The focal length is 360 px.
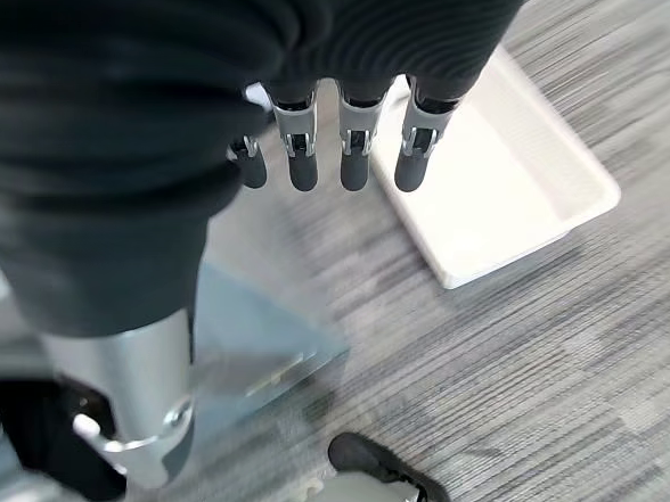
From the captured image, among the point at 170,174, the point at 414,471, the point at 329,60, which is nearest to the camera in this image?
the point at 170,174

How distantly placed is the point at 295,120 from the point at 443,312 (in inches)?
18.91

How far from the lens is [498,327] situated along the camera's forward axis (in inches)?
21.54

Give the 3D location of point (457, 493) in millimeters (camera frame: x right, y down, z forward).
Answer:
(169, 336, 491)

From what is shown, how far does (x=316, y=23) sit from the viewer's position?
6.8 centimetres

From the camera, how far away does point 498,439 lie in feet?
1.652

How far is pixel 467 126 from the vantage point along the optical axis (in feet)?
2.149

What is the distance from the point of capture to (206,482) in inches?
21.72

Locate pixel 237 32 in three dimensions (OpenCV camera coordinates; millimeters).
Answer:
(-14, -32, 54)

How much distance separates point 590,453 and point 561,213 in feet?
1.131

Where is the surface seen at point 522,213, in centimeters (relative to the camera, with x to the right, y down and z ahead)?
(29.6, -5.9, 58.6)

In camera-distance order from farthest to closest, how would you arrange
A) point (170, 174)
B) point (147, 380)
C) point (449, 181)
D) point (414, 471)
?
point (449, 181) → point (414, 471) → point (147, 380) → point (170, 174)

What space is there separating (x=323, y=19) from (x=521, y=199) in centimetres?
60.4

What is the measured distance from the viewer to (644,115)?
61.3cm

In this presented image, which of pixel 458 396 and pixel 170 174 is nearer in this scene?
pixel 170 174

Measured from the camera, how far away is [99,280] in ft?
0.235

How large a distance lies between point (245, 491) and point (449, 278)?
453 mm

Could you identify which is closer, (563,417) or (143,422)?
(143,422)

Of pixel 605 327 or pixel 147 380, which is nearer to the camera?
pixel 147 380

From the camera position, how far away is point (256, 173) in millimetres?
160

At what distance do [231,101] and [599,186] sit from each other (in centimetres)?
65.1

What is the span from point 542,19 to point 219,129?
0.887m

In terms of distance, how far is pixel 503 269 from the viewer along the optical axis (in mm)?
571
